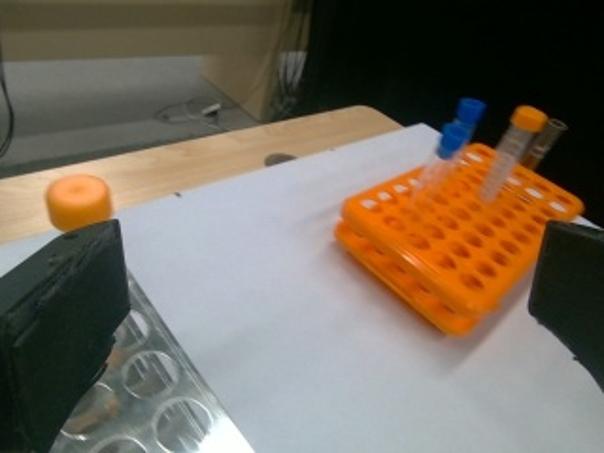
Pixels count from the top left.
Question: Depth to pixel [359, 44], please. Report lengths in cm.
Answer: 137

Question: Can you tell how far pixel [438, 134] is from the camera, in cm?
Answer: 57

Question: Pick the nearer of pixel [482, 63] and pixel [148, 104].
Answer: pixel [482, 63]

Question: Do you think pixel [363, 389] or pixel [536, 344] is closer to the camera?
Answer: pixel [363, 389]

